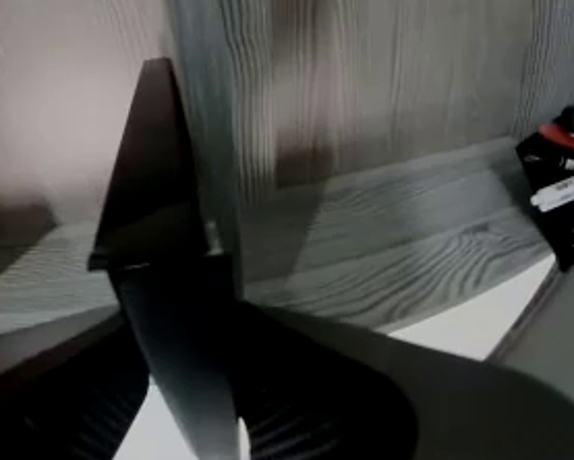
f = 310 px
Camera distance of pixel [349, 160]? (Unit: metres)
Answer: 0.258 meters.
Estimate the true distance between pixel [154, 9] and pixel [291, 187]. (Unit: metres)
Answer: 0.163 meters.
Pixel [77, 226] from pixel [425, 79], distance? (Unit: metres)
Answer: 0.300 meters.
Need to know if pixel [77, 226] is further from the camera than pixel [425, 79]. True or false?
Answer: False.
